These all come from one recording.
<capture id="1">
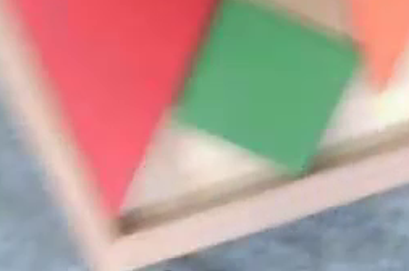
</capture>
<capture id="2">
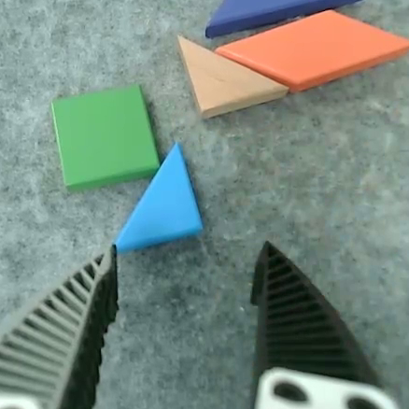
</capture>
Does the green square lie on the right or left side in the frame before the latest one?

right

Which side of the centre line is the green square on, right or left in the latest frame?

left

